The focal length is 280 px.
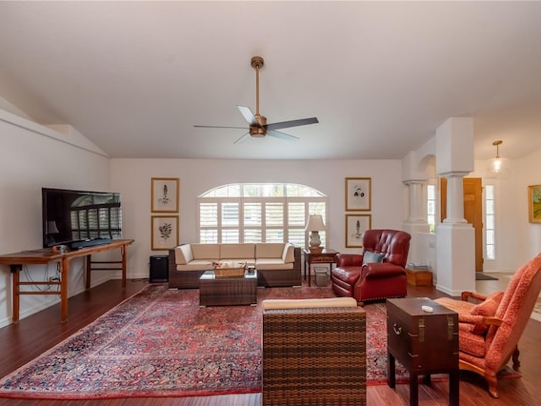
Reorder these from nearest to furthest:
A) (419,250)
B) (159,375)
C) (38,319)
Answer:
(159,375)
(38,319)
(419,250)

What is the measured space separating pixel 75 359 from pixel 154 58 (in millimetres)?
3233

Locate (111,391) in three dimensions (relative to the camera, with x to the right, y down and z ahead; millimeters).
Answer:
(-1211, 1438, 2162)

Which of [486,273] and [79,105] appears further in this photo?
[486,273]

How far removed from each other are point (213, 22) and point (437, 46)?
2.46m

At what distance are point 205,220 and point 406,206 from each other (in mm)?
4293

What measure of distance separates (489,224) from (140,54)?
7.35m

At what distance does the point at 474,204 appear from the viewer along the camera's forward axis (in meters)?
6.26

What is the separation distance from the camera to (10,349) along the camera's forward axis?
2.81 m

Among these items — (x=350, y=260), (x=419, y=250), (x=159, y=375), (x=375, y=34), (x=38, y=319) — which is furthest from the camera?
(x=419, y=250)

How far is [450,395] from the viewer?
1.93 m

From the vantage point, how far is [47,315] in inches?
146

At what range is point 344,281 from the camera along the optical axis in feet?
14.0

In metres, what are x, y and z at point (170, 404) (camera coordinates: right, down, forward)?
(-0.71, 1.43, 2.01)

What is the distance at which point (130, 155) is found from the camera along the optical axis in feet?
18.9

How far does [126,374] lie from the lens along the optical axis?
2.38 meters

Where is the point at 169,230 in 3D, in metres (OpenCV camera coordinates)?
(-2.11, 0.57, 5.90)

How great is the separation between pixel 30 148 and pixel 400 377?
5.07m

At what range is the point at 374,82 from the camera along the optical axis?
12.2 ft

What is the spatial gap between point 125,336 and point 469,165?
17.4 feet

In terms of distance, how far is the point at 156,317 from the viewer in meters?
3.62

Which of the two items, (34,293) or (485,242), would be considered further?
(485,242)
